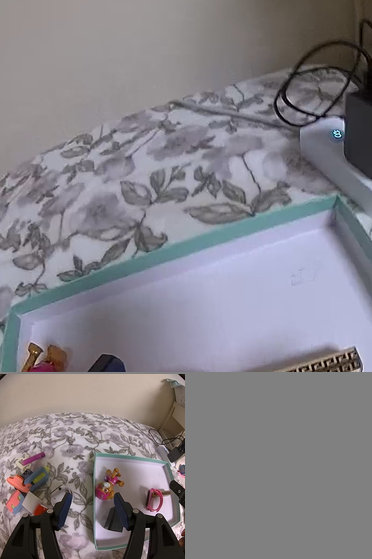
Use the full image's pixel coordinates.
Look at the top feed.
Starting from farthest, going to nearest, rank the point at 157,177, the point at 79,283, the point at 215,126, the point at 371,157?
the point at 215,126 → the point at 157,177 → the point at 79,283 → the point at 371,157

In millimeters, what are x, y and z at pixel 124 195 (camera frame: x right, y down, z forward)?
(-67, 8, 355)

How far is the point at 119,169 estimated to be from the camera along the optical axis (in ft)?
1.312

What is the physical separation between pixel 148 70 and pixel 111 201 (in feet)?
0.809

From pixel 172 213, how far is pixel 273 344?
0.518 ft

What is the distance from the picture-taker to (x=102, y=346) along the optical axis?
8.88 inches

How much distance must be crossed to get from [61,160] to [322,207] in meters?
0.387

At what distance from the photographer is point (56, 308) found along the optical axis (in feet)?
0.845

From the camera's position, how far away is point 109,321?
0.239m

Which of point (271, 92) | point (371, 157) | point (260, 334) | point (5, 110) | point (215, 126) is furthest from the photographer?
point (5, 110)

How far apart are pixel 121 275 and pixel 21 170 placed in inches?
14.53

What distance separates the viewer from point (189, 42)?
485 millimetres

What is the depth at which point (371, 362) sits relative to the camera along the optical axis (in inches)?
6.08

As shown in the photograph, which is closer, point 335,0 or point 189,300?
point 189,300

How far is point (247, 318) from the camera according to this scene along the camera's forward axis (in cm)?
20.7

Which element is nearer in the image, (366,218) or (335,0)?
(366,218)

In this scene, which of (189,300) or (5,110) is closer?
(189,300)

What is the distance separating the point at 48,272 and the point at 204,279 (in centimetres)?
17.1

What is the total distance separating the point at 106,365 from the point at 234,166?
264 millimetres

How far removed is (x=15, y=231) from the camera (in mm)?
389

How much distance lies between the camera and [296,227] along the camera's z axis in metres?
0.240

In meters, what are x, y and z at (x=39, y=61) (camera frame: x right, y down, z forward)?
(-0.240, -0.208, 0.470)

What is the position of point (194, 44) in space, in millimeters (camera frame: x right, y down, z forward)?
(3, -223, 485)
